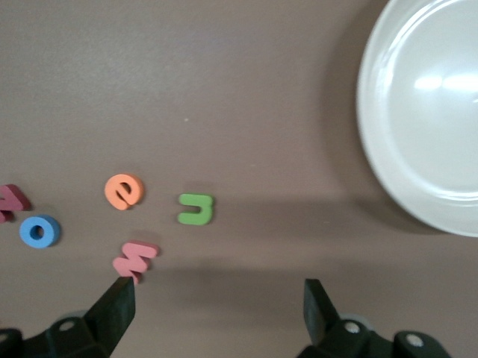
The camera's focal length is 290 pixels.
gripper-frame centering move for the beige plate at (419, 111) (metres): 0.140 right, 0.104 up
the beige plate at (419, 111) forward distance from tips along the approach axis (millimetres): 54
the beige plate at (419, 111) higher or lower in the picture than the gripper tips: higher
